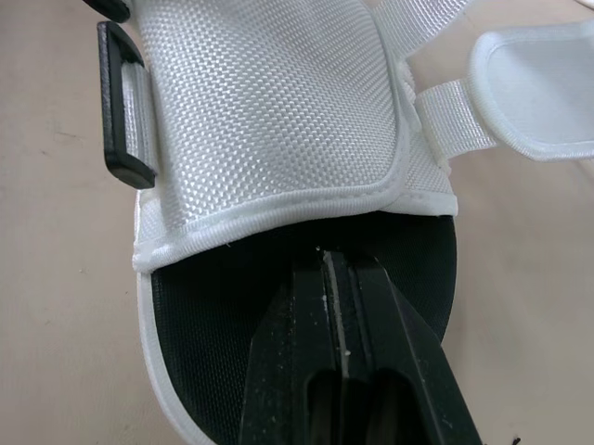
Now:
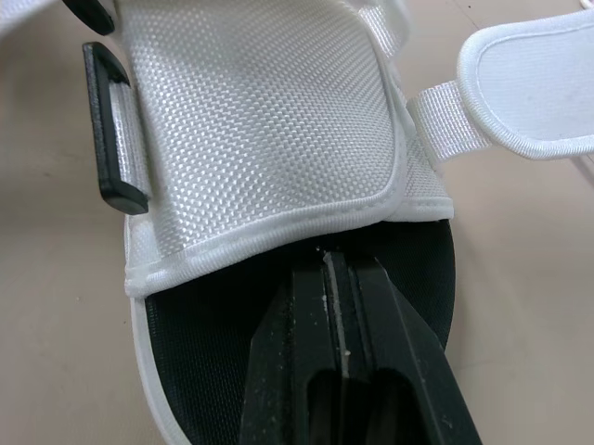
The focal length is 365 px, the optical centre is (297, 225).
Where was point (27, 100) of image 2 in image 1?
out of view
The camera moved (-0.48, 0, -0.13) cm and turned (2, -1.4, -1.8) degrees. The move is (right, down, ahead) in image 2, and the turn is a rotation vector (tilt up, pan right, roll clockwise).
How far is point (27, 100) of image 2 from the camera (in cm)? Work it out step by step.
Same point in image 1: out of view, so can't triangulate
Depth by eye ≈ 13.2 cm
